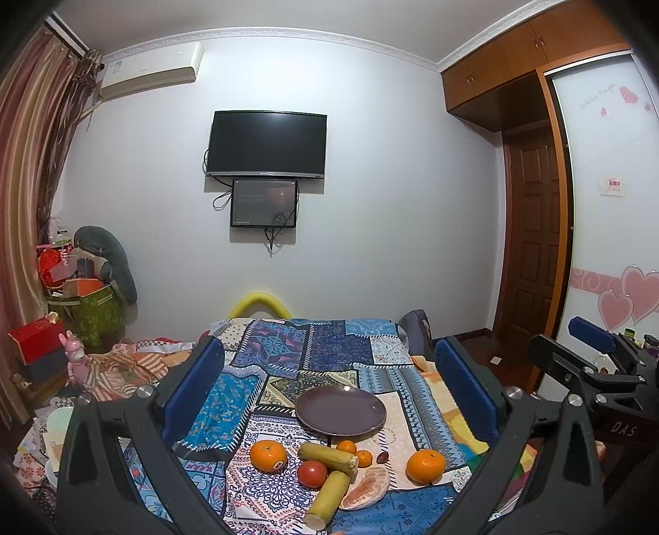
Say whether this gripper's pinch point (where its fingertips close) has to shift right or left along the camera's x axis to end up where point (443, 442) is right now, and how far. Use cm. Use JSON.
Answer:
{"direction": "right", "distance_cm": 22.5}

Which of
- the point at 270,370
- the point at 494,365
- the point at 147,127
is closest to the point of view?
the point at 270,370

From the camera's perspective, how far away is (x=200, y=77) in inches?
48.70

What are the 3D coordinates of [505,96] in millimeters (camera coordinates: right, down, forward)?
(1258, -1214, 1172)

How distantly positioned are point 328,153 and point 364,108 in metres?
0.467

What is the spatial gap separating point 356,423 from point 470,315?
2.048 metres

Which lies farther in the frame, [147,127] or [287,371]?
[147,127]

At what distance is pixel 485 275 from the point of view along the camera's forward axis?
2.038 metres

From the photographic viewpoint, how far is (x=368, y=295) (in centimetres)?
175.2

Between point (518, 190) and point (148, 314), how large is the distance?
312.8 centimetres

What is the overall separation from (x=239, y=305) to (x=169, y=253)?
57.7 cm

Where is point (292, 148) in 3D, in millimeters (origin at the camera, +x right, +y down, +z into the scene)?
(-232, -719, 1423)

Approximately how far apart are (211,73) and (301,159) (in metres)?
0.993

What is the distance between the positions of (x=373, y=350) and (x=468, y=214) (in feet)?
5.491

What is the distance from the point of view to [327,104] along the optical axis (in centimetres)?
149.2

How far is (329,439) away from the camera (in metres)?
0.408

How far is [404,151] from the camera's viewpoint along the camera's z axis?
1.671 meters

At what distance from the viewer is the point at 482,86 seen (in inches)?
48.60

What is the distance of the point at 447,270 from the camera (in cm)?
190.3

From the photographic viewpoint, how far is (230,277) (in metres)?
1.512

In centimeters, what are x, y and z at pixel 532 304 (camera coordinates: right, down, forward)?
(170.4, 33.1, 161.7)

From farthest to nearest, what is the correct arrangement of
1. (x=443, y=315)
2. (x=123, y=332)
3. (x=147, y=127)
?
(x=443, y=315)
(x=123, y=332)
(x=147, y=127)

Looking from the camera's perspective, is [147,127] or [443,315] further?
[443,315]

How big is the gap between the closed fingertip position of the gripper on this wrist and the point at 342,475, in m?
0.331

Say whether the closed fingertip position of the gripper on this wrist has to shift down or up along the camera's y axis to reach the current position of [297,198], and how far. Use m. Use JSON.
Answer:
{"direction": "up", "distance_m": 0.436}

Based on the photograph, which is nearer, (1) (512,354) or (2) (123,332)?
(2) (123,332)

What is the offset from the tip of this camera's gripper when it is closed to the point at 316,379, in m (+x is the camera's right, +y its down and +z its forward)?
(-0.037, 0.273, 0.506)
